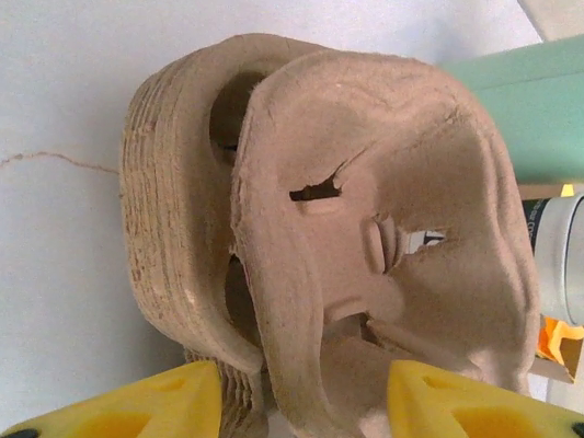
**Question:** Pixel (479, 163) is how far from the camera?
**Answer:** 14 cm

**Question:** closer one? pixel (546, 166) / pixel (91, 317)
**Answer:** pixel (91, 317)

**Question:** Is pixel (298, 354) further back in the scene than pixel (437, 220)?
**Answer:** no

**Question:** Can you tell if pixel (420, 306) is more than 25 cm away from the camera?
**Answer:** no

**Question:** In three-dimensional space, how far apart are pixel (91, 317) and pixel (437, 220)?
**Answer:** 14 cm

